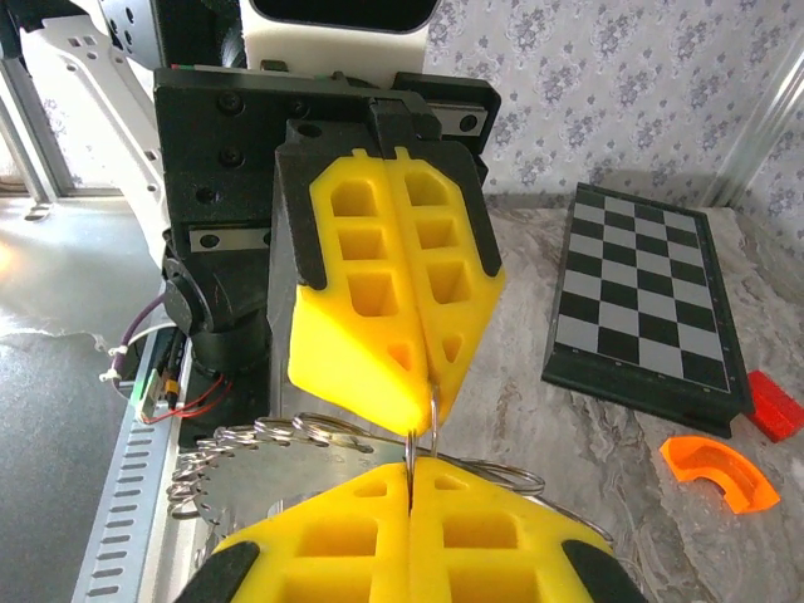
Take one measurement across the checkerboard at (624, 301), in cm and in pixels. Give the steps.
Physical span ≈ 18.3 cm
Endpoints: (559, 285), (734, 329)
Apparent span = √((734 - 559)² + (329 - 285)²) = 180 px
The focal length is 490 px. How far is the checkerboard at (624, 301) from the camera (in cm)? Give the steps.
Depth = focal length · physical span / apparent span = 490 · 18.3 / 180 = 49.8 cm
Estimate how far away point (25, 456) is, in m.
0.38
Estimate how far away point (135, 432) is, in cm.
40.3
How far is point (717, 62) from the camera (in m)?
0.68
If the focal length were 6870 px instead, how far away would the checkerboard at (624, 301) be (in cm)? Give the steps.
Depth = focal length · physical span / apparent span = 6870 · 18.3 / 180 = 698.5 cm
